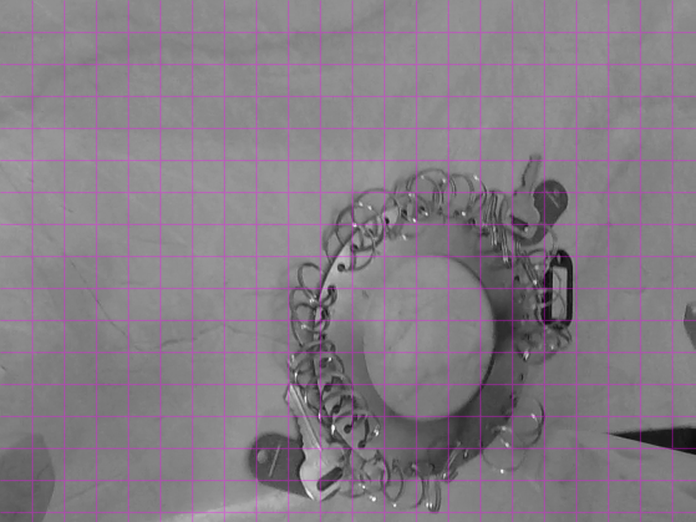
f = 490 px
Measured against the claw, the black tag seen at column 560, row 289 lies right.
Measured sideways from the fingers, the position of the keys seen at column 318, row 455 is 1.2 cm to the right.
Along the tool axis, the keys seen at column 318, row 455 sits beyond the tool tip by 9.7 cm.
